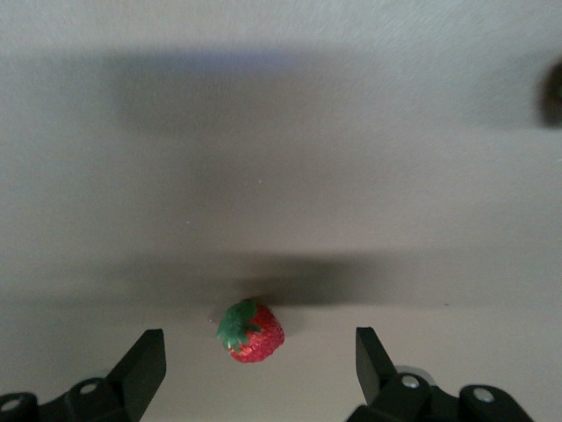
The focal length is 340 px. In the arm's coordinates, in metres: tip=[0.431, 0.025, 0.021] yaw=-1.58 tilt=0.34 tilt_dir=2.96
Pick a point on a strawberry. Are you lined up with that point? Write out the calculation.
Strawberry: at (250, 333)
Where the gripper would land: (266, 295)
Error right in the picture ≈ -0.008 m
Error up in the picture ≈ -0.013 m
Picture right, in the arm's axes = (cos(yaw), sin(yaw)) = (cos(-1.58), sin(-1.58)) = (-0.009, -1.000)
Picture up, in the arm's axes = (-sin(yaw), cos(yaw)) = (1.000, -0.009)
Move = error right * picture right + error up * picture up = -0.008 * (-0.009, -1.000) + (-0.013) * (1.000, -0.009) = (-0.013, 0.008) m
New position = tip + move = (0.431, 0.025) + (-0.013, 0.008) = (0.418, 0.033) m
Distance to move = sqrt((-0.013)^2 + 0.008^2) = 0.015 m
Lined up (within 0.02 m)? 0.015 < 0.02, so yes
